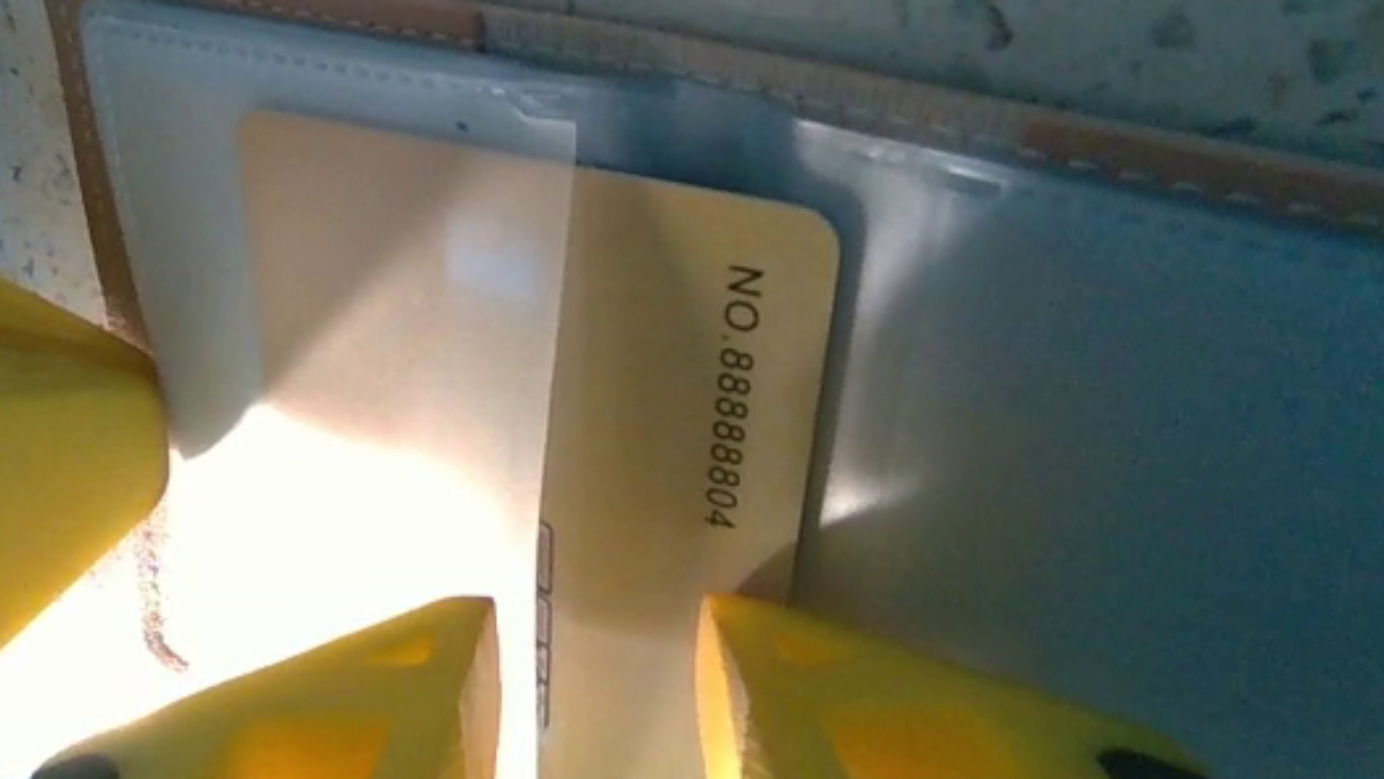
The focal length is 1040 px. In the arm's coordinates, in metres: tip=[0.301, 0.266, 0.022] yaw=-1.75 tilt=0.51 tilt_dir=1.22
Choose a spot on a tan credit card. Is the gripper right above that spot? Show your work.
Tan credit card: pixel (413, 260)
Where the gripper would land: (621, 621)
Gap right in the picture ~ -0.021 m
Gap up in the picture ~ 0.033 m
Picture right, in the arm's axes = (cos(yaw), sin(yaw)) = (cos(-1.75), sin(-1.75)) = (-0.178, -0.984)
Picture up, in the arm's axes = (-sin(yaw), cos(yaw)) = (0.984, -0.178)
Move = gap right * picture right + gap up * picture up = -0.021 * (-0.178, -0.984) + 0.033 * (0.984, -0.178) = (0.036, 0.015) m
New position = tip + move = (0.301, 0.266) + (0.036, 0.015) = (0.337, 0.281) m
Distance to move = sqrt(0.036**2 + 0.015**2) = 0.039 m
Lined up (within 0.02 m)? 0.039 >= 0.02, so no
